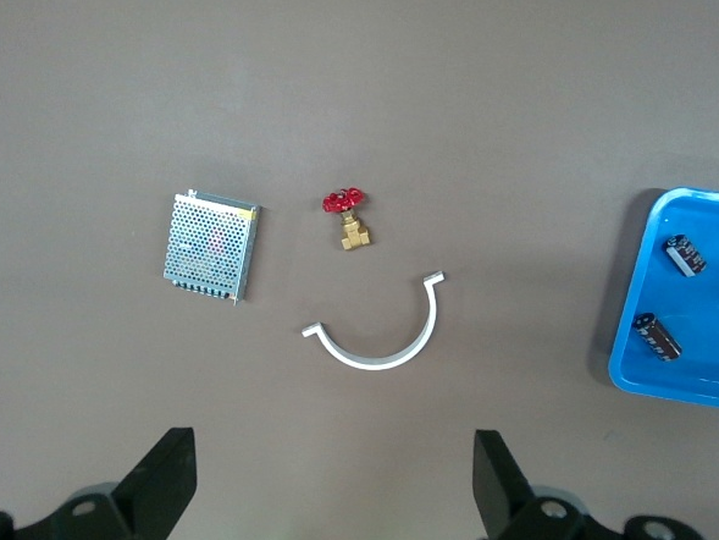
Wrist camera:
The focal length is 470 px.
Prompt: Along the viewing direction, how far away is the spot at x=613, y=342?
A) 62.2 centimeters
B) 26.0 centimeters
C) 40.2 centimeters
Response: A)

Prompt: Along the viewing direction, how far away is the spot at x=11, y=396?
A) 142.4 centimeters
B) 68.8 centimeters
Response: B)

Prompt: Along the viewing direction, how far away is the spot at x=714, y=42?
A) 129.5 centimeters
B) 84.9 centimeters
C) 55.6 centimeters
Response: C)

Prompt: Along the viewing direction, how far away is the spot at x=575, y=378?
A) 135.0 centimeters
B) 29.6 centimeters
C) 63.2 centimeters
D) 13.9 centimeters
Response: C)

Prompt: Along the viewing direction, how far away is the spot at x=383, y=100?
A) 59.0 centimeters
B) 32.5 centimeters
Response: A)

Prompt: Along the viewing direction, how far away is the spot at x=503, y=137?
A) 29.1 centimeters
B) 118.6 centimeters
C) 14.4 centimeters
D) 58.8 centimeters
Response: D)

